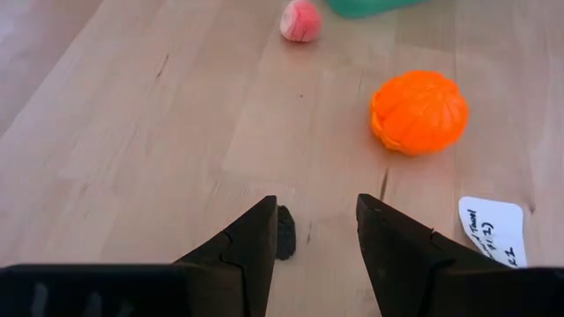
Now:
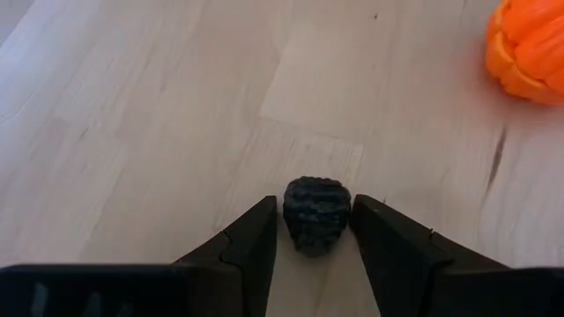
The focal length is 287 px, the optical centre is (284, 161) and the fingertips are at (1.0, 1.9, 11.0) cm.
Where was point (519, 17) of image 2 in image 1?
[384, 102]
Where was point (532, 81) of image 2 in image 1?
[394, 142]
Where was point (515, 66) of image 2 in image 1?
[384, 132]
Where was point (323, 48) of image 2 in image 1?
[266, 120]
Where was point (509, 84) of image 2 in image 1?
[386, 143]
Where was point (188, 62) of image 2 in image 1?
[167, 132]
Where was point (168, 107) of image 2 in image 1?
[152, 167]
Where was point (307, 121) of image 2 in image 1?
[256, 172]
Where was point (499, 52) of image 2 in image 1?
[375, 124]
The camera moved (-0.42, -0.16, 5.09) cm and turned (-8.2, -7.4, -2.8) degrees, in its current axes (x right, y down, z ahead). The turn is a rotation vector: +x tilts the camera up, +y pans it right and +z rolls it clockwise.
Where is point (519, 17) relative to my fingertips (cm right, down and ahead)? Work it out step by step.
In image 1: (384, 102)
Lens distortion: small
Corrected for the turn = (384, 102) rotated by (8.2, 7.4, 2.8) degrees = (437, 59)
Disparity in x = 437 − 519 = -82 px
Pixels from centre = 437 − 284 = 153 px
Depth = (focal length × move right − pixels from centre × move ahead) ÷ disparity = (287 × (-0.42) − 153 × 5.09) ÷ (-82) = (-120.54 − 778.77) ÷ (-82) = -899.31 ÷ (-82) = 11.0 cm
Right of the camera = (x − centre x) × depth ÷ focal length = (519 − 284) × 11.0 ÷ 287 = 9.0 cm
Down from the camera = (y − centre y) × depth ÷ focal length = (17 − 161) × 11.0 ÷ 287 = -5.5 cm
From the fingertips = (right, down, depth) − fingertips = (9.0, -5.5, 11.0) − (1.0, 1.9, 11.0) = (8.0, -7.4, 0.0) cm
Between the fingers? no
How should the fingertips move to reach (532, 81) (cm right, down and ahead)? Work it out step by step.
In image 1: (394, 142)
Lens distortion: small
Corrected for the turn = (394, 142) rotated by (8.2, 7.4, 2.8) degrees = (444, 104)
Disparity in x = 444 − 532 = -88 px
Pixels from centre = 444 − 284 = 160 px
Depth = (focal length × move right − pixels from centre × move ahead) ÷ disparity = (287 × (-0.42) − 160 × 5.09) ÷ (-88) = (-120.54 − 814.4) ÷ (-88) = -934.94 ÷ (-88) = 10.6 cm
Right of the camera = (x − centre x) × depth ÷ focal length = (532 − 284) × 10.6 ÷ 287 = 9.2 cm
Down from the camera = (y − centre y) × depth ÷ focal length = (81 − 161) × 10.6 ÷ 287 = -3.0 cm
From the fingertips = (right, down, depth) − fingertips = (9.2, -3.0, 10.6) − (1.0, 1.9, 11.0) = (8.2, -4.9, -0.4) cm
Between the fingers? no
